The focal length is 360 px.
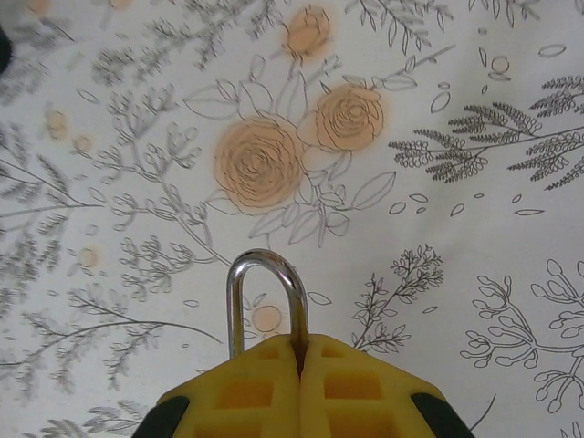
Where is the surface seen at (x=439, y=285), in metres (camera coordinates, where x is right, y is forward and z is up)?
(0.055, 0.134, -0.025)

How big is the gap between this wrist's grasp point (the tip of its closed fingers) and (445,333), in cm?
6.9

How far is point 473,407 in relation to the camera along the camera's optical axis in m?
0.132

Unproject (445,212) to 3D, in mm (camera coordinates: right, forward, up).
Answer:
(56, 133, 2)

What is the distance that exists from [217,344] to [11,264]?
12.0 cm

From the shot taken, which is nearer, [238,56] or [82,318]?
[238,56]

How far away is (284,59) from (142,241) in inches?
4.01

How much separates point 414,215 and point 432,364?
0.057 meters

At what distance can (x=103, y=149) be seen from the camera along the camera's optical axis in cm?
16.8

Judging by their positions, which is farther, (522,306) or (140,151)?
(140,151)

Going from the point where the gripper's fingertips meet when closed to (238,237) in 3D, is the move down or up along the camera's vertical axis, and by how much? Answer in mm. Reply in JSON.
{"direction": "up", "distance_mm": 28}

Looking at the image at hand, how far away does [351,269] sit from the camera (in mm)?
141

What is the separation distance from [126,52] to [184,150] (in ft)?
0.182

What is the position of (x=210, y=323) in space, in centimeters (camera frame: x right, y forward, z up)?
(-3.7, 15.6, -4.6)

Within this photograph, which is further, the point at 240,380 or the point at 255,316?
the point at 255,316

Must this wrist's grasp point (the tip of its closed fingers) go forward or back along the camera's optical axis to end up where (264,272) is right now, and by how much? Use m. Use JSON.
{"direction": "forward", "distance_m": 0.057}

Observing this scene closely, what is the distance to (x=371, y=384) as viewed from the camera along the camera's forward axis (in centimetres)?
7.1

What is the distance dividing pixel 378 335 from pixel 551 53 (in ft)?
0.392

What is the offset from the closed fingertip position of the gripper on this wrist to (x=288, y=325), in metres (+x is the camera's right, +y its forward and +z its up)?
(-0.004, 0.055, -0.009)

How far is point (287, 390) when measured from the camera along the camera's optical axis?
0.217 feet

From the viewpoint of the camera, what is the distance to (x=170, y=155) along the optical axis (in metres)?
0.159

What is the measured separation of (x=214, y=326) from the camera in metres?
0.156

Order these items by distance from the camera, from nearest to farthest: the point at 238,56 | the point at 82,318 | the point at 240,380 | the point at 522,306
the point at 240,380, the point at 522,306, the point at 238,56, the point at 82,318

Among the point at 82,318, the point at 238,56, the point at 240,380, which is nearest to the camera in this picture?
the point at 240,380

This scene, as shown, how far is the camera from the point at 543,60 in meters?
0.124

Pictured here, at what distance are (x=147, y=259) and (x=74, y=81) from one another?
94mm

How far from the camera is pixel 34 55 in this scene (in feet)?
0.577
